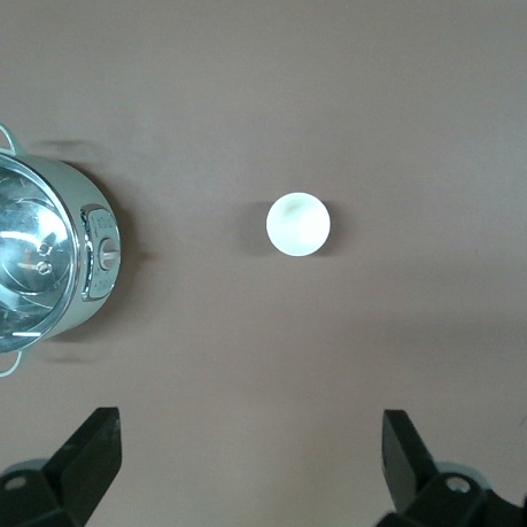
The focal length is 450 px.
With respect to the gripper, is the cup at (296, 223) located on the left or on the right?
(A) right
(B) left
A
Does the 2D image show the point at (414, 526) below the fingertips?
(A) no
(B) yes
B
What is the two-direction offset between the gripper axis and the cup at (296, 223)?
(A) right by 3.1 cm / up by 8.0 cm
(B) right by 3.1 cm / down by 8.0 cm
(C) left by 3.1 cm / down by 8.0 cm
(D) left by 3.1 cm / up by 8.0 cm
A
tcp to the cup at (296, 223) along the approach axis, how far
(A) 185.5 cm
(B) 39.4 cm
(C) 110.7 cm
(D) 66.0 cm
B
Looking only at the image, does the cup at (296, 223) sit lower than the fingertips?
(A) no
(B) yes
A
